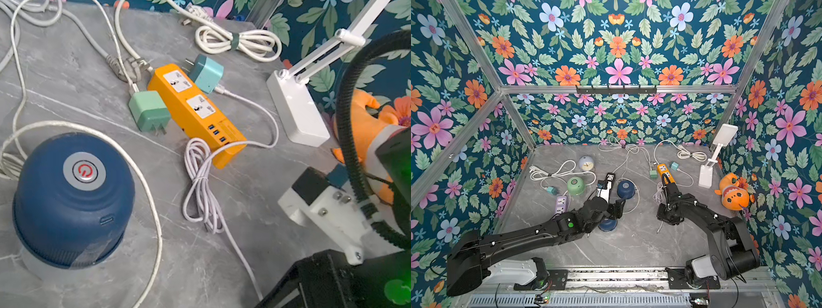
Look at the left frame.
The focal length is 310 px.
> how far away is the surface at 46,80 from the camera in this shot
Around 37.2 cm
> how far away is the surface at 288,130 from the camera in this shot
Around 55.9 cm
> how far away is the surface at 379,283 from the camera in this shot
Around 23.4 cm
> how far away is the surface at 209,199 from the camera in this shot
Around 37.2 cm
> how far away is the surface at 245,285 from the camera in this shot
Around 34.8 cm
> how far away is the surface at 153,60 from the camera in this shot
Around 50.3 cm
